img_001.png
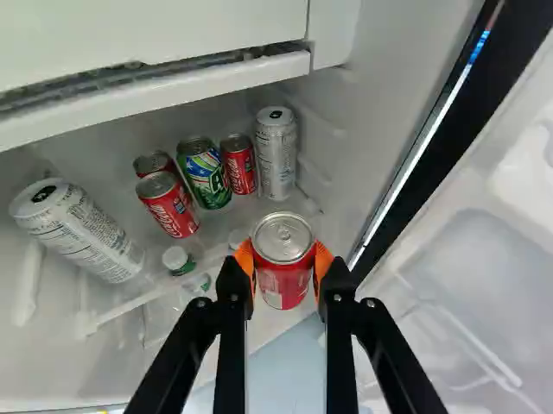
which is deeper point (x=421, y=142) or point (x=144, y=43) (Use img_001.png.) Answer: point (x=421, y=142)
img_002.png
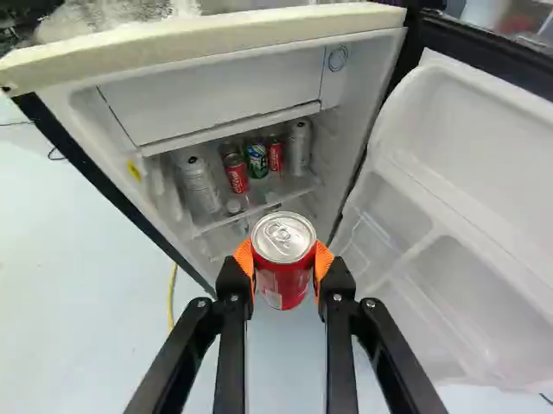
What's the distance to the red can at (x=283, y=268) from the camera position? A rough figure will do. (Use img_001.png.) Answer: 16cm
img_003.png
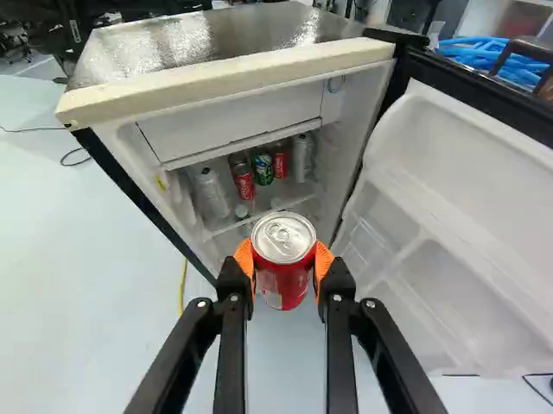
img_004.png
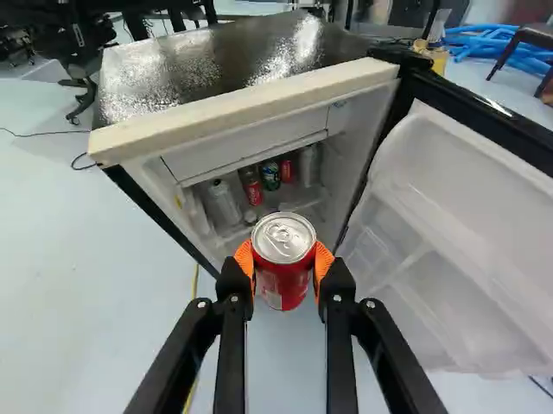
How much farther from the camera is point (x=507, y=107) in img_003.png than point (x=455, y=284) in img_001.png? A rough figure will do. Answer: 7cm
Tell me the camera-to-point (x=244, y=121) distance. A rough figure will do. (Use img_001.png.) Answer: 47cm
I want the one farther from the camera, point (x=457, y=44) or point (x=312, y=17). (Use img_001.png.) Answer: point (x=312, y=17)
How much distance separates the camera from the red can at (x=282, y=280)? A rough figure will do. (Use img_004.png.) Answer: 17cm
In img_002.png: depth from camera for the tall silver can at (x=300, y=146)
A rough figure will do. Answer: 55cm
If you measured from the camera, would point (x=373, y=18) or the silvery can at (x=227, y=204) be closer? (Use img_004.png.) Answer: the silvery can at (x=227, y=204)
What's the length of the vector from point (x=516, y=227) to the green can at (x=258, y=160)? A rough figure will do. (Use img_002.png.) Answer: 51cm
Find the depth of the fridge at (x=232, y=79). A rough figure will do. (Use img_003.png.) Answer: 24cm
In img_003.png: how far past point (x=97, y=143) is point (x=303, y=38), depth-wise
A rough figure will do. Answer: 9cm
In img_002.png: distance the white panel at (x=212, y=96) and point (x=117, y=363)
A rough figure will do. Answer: 89cm
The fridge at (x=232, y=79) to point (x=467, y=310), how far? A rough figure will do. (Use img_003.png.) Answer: 49cm
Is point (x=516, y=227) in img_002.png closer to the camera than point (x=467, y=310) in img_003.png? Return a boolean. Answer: true
